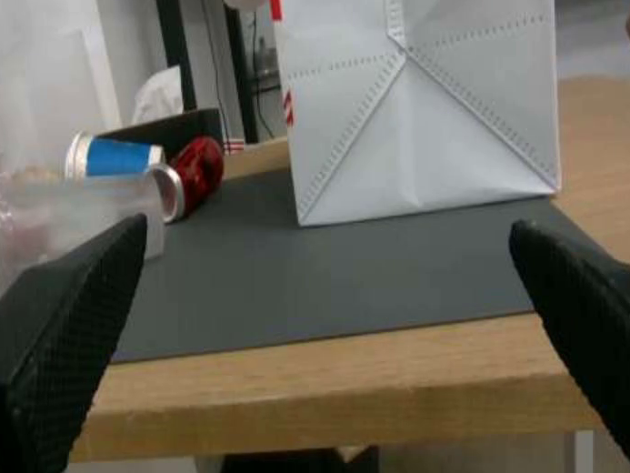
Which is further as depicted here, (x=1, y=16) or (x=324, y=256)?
(x=1, y=16)

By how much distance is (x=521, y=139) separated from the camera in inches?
11.84

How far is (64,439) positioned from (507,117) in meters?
0.296

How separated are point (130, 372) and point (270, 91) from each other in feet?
5.648

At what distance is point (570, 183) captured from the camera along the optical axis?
306 millimetres

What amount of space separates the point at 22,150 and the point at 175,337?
845 millimetres

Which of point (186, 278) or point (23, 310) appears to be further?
point (186, 278)

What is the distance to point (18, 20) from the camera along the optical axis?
31.65 inches

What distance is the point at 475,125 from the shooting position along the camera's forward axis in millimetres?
308

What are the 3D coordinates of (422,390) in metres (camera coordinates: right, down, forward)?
(0.039, 0.042, 0.166)

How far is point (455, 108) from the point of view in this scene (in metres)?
0.310

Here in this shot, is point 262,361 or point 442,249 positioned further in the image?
point 442,249

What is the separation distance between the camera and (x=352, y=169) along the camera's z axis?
0.333 m

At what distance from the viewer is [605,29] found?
96.79 inches

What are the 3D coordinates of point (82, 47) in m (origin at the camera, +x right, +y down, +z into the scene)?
(-0.421, -0.256, 0.759)

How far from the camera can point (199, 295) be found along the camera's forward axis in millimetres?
280

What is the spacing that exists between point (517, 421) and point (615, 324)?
8.3 centimetres

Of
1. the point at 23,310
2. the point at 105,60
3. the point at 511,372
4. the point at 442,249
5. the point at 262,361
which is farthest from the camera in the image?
the point at 105,60

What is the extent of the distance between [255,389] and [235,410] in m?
0.010

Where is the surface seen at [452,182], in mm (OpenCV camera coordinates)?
(97, -29, 318)

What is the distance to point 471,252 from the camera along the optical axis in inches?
9.84

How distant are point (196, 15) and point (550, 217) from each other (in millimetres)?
998

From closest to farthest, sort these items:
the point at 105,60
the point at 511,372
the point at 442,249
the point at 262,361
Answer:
the point at 511,372 → the point at 262,361 → the point at 442,249 → the point at 105,60
